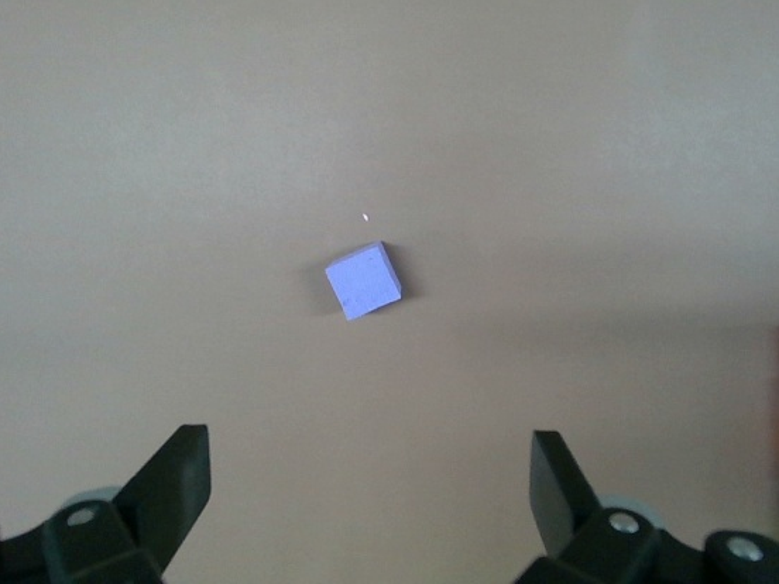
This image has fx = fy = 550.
Is the blue block @ (x=364, y=281) on the gripper's line, within 2 cm?
Options: Yes | No
No

How far in front of the end effector tip, along its axis, is the blue block @ (x=364, y=281)?
Options: 40.2 cm | 169.5 cm | 347.9 cm | 82.6 cm
40.2 cm

